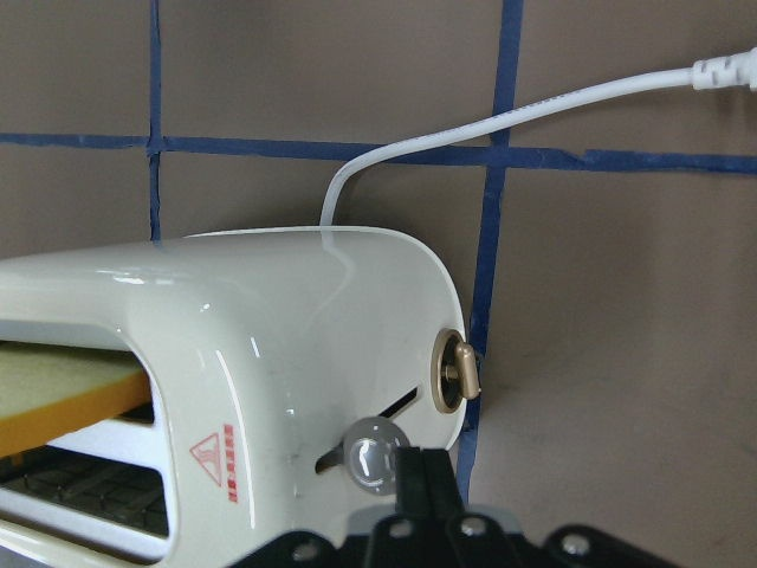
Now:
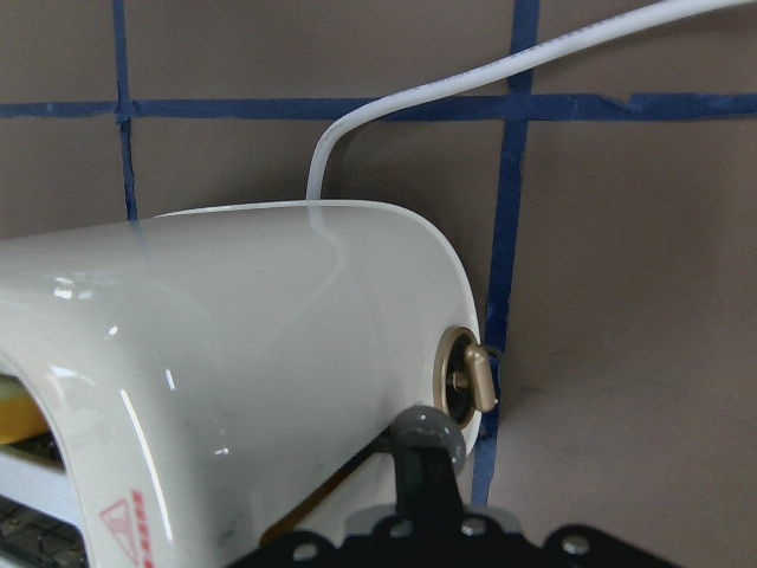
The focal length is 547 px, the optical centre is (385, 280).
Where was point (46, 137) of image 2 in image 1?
[76, 165]
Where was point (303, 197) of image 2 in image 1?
[318, 222]
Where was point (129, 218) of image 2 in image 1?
[153, 238]
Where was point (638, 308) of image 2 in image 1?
[592, 318]
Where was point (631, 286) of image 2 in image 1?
[586, 300]
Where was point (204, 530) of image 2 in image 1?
[277, 452]
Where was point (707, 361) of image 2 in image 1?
[646, 360]
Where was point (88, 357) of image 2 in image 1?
[193, 328]
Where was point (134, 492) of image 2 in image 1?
[225, 426]
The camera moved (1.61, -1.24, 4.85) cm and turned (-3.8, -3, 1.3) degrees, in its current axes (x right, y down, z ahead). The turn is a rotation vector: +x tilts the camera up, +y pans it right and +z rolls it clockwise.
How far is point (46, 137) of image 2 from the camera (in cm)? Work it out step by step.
Same point in image 1: (76, 165)
Lens distortion: small
Without the rotation = (76, 165) rotated by (3.8, 3, -1.3) degrees = (105, 137)
Shift in x = 105 - 46 = 59 px
Pixels from centre = 105 - 385 = -280 px
Depth = (focal length * move right - pixels from centre * move ahead) / shift = (547 * 1.61 - (-280) * 4.85) / 59 = (880.67 - (-1358)) / 59 = 2238.67 / 59 = 37.9 cm
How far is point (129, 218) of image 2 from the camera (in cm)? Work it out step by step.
Same point in image 1: (153, 238)
Lens distortion: small
Without the rotation = (153, 238) rotated by (3.8, 3, -1.3) degrees = (183, 207)
Shift in x = 183 - 129 = 54 px
Pixels from centre = 183 - 385 = -202 px
Depth = (focal length * move right - pixels from centre * move ahead) / shift = (547 * 1.61 - (-202) * 4.85) / 54 = (880.67 - (-979.7)) / 54 = 1860.37 / 54 = 34.5 cm
